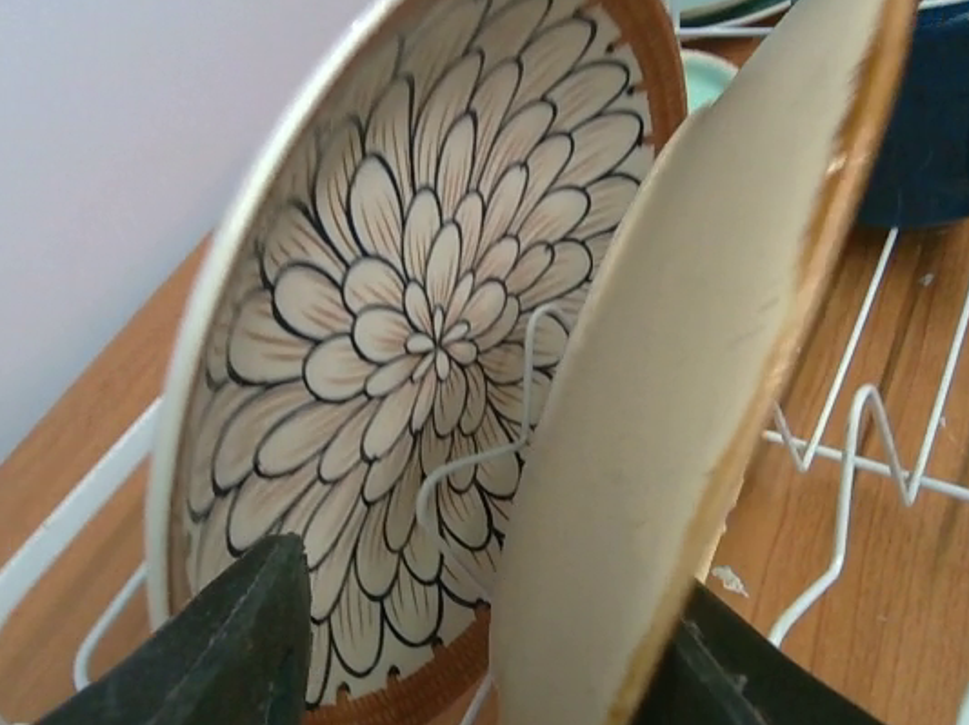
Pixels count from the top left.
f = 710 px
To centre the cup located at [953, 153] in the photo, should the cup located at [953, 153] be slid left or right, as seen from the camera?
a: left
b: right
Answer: a
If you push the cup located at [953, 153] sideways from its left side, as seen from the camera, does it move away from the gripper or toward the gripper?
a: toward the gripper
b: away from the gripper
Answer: b
